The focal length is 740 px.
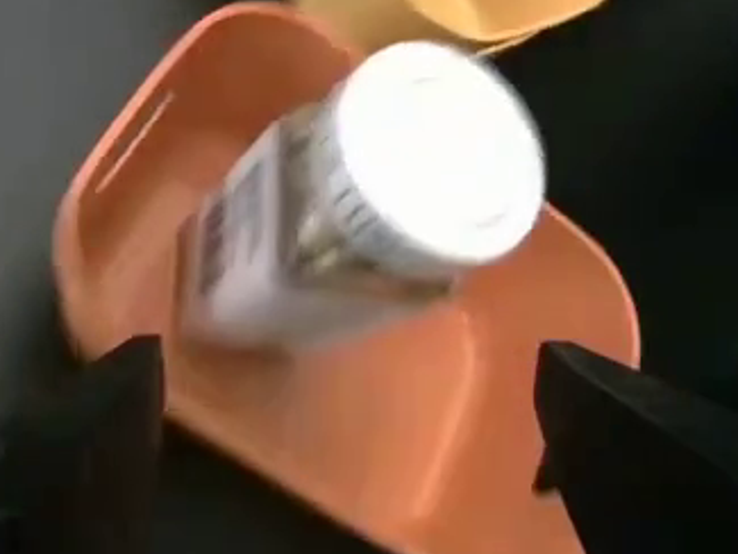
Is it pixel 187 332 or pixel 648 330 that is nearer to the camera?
pixel 187 332

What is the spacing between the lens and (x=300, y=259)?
144 mm

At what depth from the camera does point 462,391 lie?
26.3cm

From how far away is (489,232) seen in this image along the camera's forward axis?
13.3cm

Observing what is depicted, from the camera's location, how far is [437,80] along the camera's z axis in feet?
0.45

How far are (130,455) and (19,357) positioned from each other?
126 mm

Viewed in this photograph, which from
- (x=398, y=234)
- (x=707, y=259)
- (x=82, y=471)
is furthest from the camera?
(x=707, y=259)

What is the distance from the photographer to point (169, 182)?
0.21m

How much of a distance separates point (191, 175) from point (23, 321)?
0.215 ft

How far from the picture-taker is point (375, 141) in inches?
4.95

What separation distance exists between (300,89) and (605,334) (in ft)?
0.37

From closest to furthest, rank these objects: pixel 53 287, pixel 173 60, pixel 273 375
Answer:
pixel 173 60 → pixel 53 287 → pixel 273 375

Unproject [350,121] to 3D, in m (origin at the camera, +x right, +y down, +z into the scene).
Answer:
(-0.003, -0.026, 0.124)

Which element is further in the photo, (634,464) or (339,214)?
(339,214)

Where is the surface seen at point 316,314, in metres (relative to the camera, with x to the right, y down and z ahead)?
(-0.012, 0.008, 0.167)

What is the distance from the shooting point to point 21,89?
212 mm

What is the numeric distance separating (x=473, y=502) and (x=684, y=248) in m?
0.19

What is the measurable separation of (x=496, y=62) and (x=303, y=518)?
0.21m

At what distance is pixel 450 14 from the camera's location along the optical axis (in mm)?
313

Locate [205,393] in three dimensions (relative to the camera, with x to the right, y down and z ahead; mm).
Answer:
(-48, 34, 211)

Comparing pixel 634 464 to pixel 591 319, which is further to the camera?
pixel 591 319

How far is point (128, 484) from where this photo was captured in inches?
3.39

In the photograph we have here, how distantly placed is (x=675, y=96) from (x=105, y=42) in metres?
0.30
